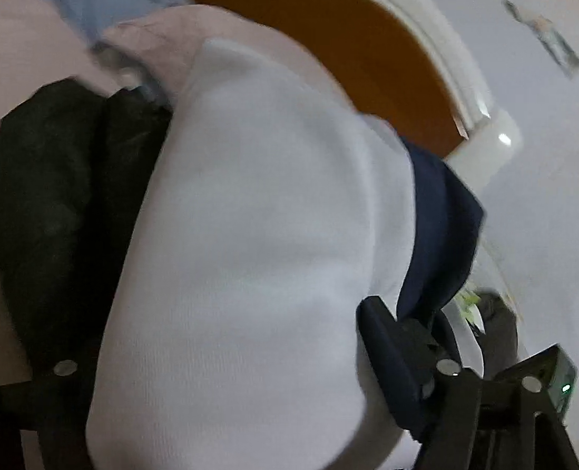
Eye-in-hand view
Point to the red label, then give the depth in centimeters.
I don't see any red label in this image.

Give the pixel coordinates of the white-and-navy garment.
(243, 235)

